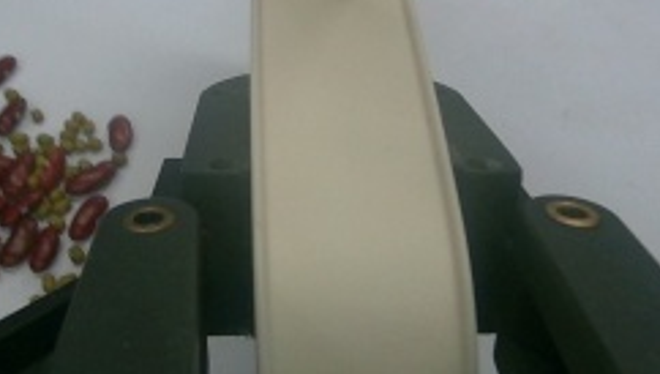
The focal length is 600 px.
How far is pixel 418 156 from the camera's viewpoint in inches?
2.98

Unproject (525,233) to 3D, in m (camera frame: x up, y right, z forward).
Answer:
(-0.005, 0.024, 0.076)

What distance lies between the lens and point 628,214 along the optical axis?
194 mm

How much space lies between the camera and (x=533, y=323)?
74mm

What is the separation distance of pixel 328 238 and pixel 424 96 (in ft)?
0.08

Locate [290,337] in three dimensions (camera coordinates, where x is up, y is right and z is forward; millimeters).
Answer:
(-16, -4, 66)

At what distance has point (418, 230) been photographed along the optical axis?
7.1 cm

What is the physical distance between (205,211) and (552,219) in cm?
4.4

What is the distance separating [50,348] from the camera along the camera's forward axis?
0.223ft

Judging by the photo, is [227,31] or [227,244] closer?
[227,244]

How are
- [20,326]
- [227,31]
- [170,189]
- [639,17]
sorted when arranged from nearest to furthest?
[20,326], [170,189], [227,31], [639,17]

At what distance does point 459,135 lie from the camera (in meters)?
0.09

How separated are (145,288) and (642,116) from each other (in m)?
0.21

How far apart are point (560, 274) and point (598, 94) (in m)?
0.18

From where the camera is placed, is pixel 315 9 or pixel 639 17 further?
pixel 639 17

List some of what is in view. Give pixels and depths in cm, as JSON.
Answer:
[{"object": "brush", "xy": [361, 257], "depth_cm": 7.0}]

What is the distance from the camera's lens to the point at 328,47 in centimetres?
8.2

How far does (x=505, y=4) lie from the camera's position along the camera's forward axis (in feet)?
0.82
